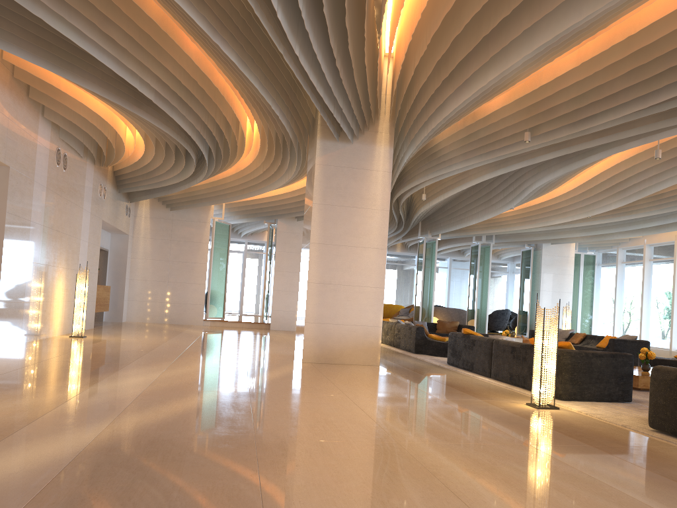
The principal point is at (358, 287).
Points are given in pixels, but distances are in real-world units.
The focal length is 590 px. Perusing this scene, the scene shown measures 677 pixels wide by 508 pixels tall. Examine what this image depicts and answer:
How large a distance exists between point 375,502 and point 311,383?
13.4 feet

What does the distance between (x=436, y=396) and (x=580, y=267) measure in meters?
16.6

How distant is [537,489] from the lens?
3.22 metres

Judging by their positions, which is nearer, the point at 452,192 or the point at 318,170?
the point at 318,170

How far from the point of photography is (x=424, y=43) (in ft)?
21.6

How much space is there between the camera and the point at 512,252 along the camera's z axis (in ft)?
82.3

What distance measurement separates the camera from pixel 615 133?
326 inches

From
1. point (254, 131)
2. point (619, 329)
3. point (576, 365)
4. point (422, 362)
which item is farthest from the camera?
point (619, 329)

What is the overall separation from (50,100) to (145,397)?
21.0ft

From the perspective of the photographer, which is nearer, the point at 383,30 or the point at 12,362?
the point at 12,362

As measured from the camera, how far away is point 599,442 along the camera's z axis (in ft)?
15.0

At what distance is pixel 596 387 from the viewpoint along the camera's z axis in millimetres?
6692

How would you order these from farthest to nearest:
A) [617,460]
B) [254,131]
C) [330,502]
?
[254,131]
[617,460]
[330,502]

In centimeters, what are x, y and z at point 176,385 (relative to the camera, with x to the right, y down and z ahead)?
(-187, 101, 601)

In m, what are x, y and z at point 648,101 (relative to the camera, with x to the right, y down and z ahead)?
(3.42, -2.20, 6.92)

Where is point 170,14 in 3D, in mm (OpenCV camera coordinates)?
(-2012, -2922, 6278)

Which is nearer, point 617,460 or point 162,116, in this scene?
point 617,460

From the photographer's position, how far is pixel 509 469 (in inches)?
141

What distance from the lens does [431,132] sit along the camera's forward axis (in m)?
8.83

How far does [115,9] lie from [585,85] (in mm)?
5479

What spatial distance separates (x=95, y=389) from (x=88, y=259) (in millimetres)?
8449

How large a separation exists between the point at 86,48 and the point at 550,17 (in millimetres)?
4808

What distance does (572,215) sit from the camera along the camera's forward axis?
49.9 feet
